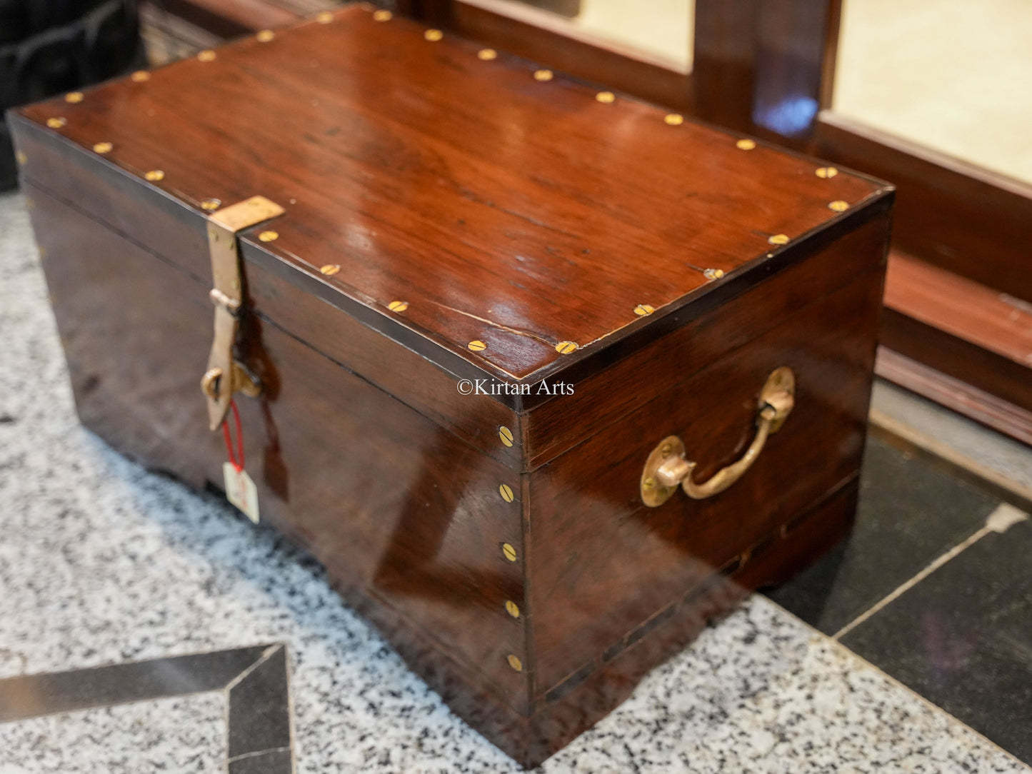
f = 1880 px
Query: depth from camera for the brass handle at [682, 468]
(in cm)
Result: 138.7
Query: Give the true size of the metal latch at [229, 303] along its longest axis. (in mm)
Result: 178
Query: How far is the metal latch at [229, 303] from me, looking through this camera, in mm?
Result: 1456
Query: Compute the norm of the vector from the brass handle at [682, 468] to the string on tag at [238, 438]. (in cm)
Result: 40.2
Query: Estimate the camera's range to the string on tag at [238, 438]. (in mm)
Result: 1576
